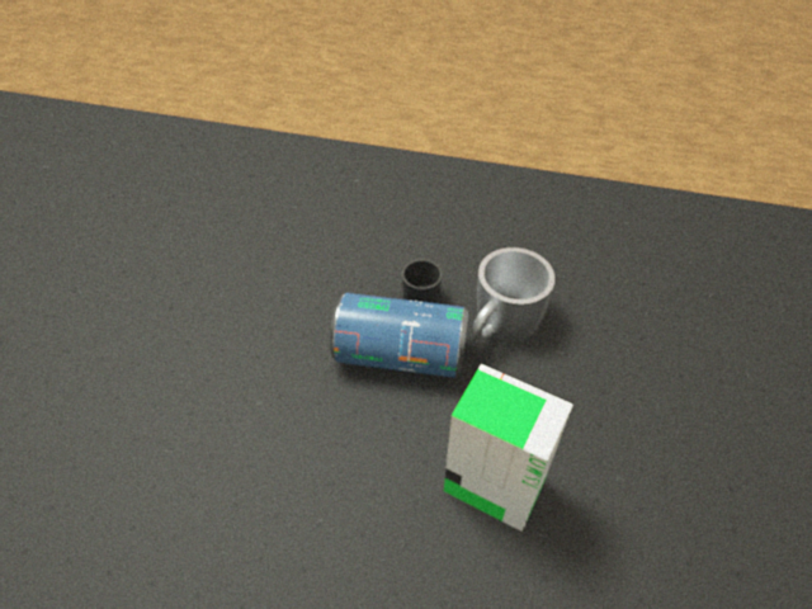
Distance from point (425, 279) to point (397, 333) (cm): 12.5
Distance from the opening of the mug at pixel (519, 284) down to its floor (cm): 6.3
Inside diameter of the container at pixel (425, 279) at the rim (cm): 3.7
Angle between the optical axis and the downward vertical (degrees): 40
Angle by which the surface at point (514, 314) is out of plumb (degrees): 2
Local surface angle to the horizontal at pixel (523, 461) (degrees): 90
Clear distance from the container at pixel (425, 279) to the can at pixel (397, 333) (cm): 2.4
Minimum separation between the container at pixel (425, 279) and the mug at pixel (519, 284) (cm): 3.8
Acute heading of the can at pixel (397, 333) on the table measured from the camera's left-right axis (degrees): 9
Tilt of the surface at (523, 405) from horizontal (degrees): 0
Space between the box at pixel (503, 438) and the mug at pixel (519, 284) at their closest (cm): 9.5
